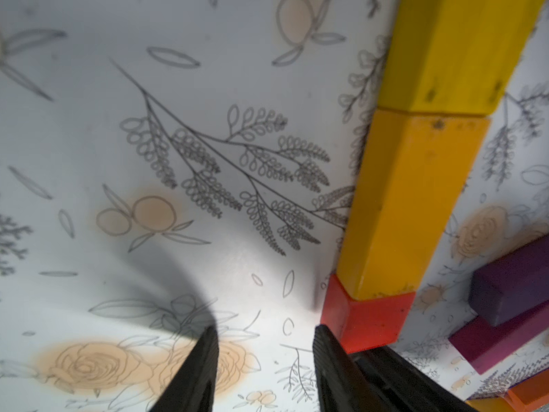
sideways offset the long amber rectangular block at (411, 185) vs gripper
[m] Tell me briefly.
Maybe 0.042 m to the right.
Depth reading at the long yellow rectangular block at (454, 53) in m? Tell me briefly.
About 0.053 m from the camera.
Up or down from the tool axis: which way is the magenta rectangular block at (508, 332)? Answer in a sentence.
You'd move down.
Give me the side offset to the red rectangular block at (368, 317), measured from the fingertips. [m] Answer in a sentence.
I'd say 0.041 m to the right.
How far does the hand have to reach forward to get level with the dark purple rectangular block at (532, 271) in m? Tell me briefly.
0.024 m ahead.
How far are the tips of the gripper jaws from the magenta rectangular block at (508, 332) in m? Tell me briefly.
0.145 m, roughly.
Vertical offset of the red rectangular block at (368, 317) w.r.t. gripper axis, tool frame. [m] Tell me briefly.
Should be 0.011 m up.
